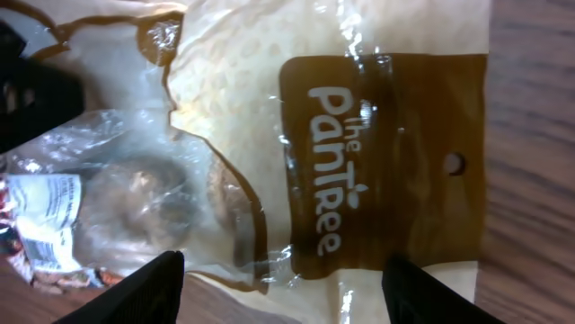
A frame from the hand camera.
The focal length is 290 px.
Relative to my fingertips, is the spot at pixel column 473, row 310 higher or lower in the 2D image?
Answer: lower
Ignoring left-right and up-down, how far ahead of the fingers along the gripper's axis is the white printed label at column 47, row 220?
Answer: 3.3 cm
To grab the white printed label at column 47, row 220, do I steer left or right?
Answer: left
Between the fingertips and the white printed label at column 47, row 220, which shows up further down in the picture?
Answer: the fingertips
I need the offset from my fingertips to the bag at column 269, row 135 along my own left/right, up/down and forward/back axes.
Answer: left 0.5 cm, up 3.5 cm and forward 2.9 cm
